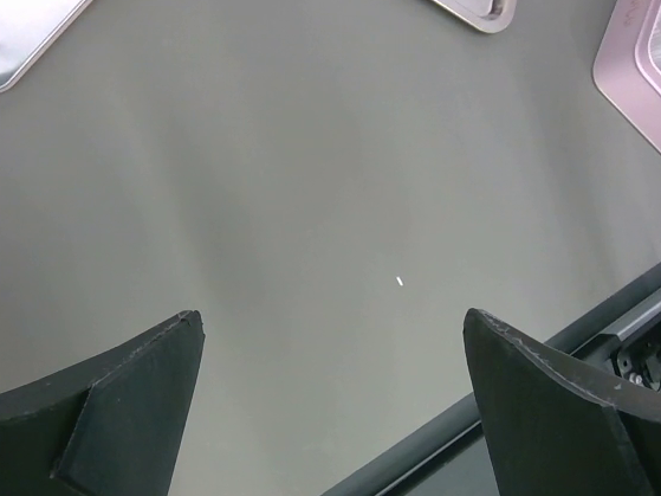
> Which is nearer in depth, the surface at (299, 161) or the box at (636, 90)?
the surface at (299, 161)
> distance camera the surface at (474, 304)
40.3 centimetres
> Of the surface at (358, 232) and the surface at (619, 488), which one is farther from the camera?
the surface at (358, 232)
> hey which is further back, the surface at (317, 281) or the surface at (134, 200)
the surface at (317, 281)
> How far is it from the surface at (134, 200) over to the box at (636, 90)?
48.4 centimetres
